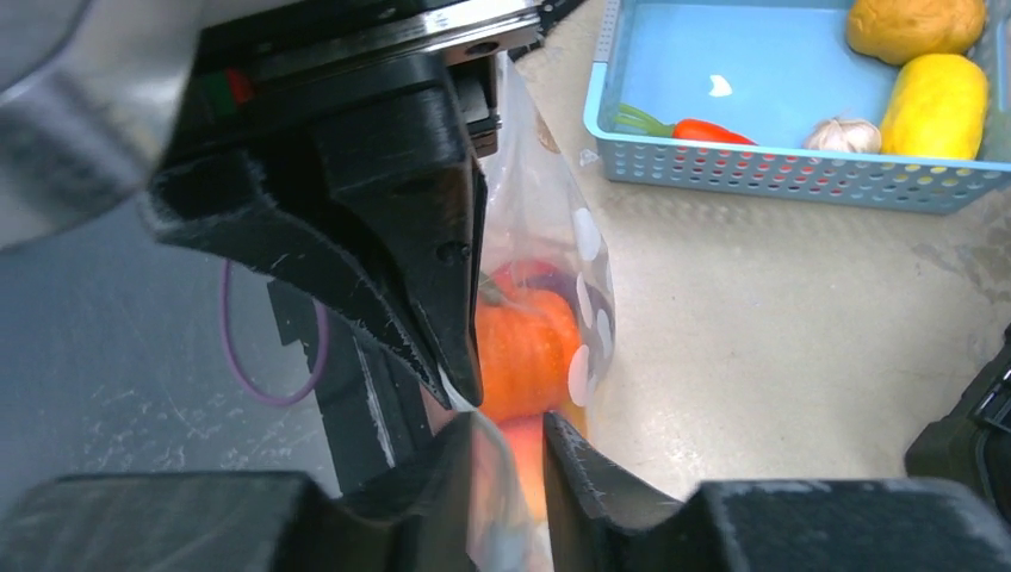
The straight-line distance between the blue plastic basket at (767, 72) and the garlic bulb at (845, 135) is 11 centimetres.
